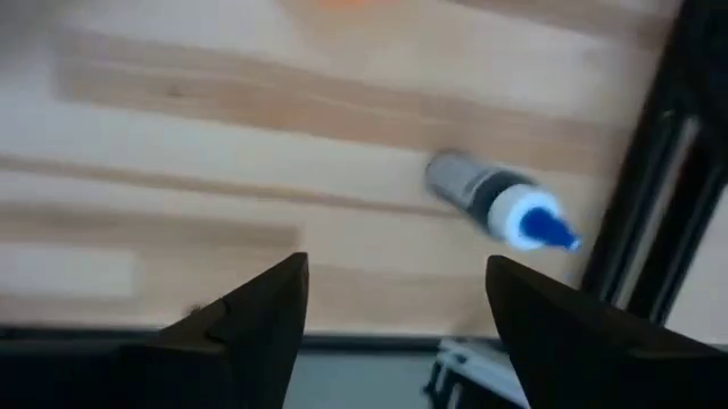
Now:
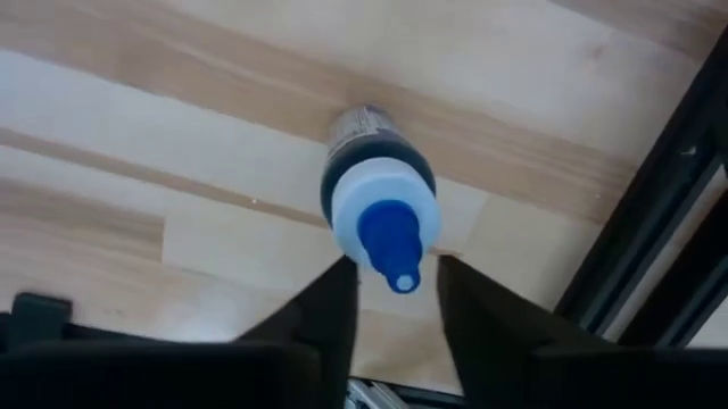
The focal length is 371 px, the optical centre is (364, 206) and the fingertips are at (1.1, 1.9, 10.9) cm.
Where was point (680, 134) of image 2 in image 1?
[659, 103]
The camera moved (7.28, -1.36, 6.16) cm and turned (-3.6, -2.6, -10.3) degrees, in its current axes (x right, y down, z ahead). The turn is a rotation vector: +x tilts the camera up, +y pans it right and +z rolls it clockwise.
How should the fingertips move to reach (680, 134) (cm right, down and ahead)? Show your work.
In image 1: (659, 103)
Lens distortion: small, but there's too little parallax to triangulate reliably
Depth by eye ≈ 18.4 cm
Right of the camera ≈ 15.9 cm
Down from the camera ≈ -3.6 cm
From the fingertips = (right, down, depth) − fingertips = (15.9, -3.6, 18.4) − (1.1, 1.9, 10.9) = (14.8, -5.5, 7.5) cm
Between the fingers? no
